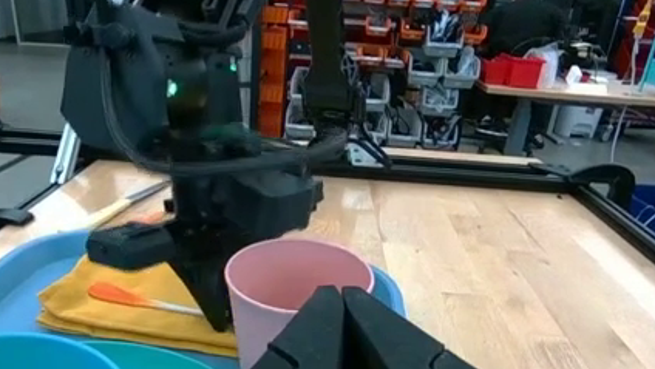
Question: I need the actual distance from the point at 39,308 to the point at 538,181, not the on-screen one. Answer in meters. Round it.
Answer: approx 0.69 m

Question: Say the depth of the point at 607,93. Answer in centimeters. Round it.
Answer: The point at 607,93 sits about 249 cm away.

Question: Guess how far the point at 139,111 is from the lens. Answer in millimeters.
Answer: Around 260 mm.

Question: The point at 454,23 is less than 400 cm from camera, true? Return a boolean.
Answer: true

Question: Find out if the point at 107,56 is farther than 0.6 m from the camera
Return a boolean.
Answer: false

